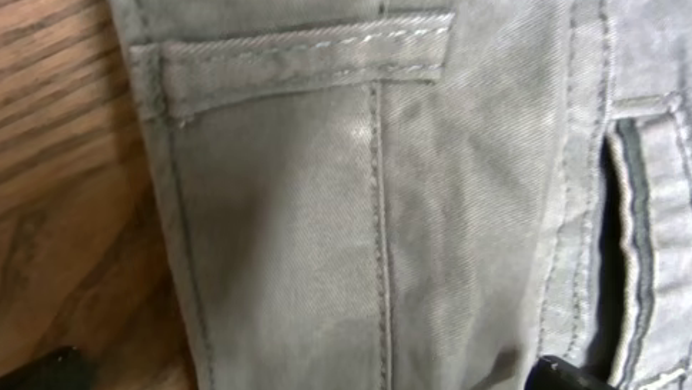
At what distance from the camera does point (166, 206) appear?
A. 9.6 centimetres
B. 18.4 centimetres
A. 9.6 centimetres
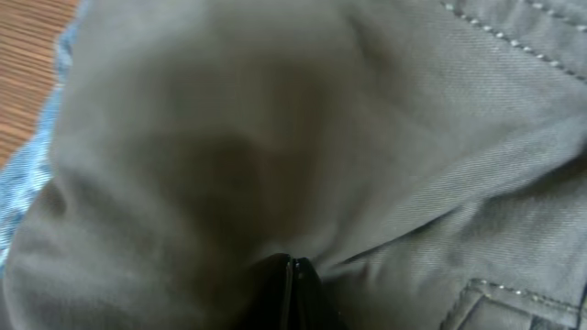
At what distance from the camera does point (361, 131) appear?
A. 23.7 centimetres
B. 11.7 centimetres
B. 11.7 centimetres
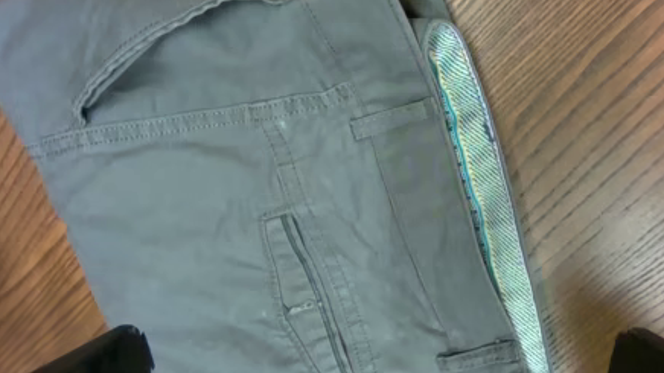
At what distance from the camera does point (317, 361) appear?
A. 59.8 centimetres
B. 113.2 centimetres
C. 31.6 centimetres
C. 31.6 centimetres
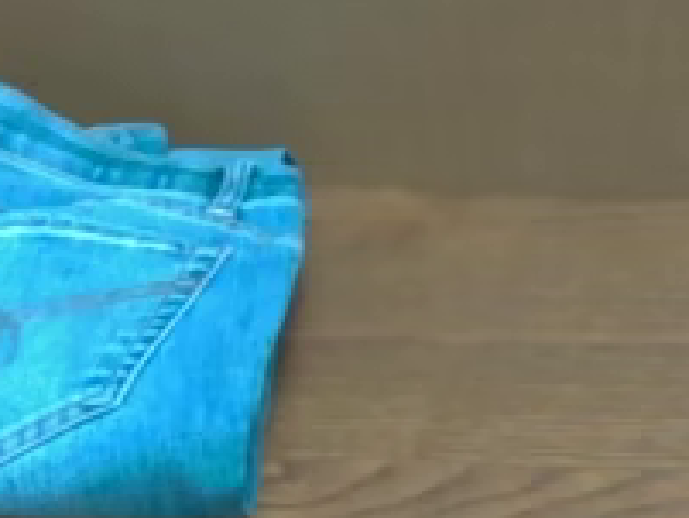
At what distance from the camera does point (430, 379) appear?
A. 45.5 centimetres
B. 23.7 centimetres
A. 45.5 centimetres
